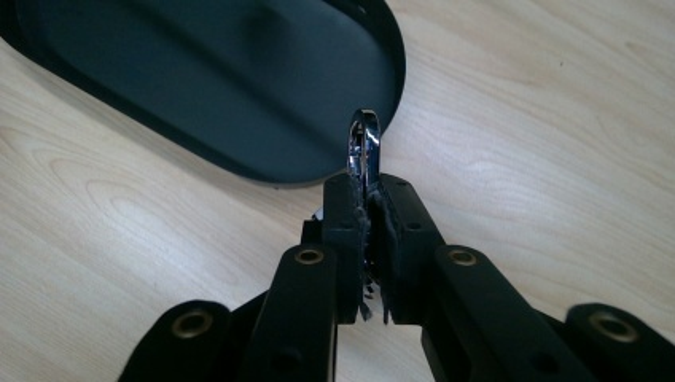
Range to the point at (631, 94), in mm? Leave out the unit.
250

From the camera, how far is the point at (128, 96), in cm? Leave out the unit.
24.2

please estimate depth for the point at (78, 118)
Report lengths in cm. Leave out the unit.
24.1

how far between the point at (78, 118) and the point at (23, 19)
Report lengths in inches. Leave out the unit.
3.3

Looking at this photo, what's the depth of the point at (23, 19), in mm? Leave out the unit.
246

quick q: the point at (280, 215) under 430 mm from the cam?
yes

